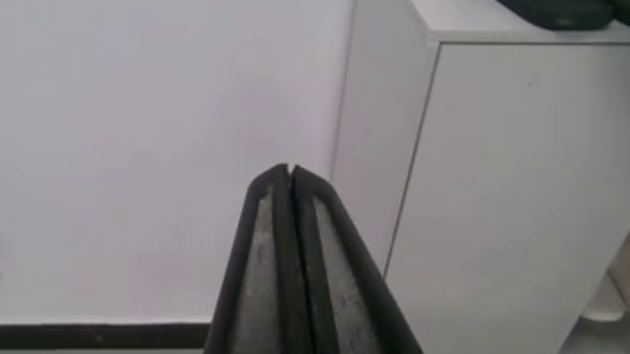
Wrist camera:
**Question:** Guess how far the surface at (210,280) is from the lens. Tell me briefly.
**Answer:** The range from the camera to the surface at (210,280) is 102.6 centimetres.

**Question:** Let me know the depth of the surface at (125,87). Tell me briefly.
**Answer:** The surface at (125,87) has a depth from the camera of 78.0 centimetres.

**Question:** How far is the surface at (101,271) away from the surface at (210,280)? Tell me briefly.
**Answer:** Going straight from the surface at (101,271) to the surface at (210,280) covers 18.9 centimetres.

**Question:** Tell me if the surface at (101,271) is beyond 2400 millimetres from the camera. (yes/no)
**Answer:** No.

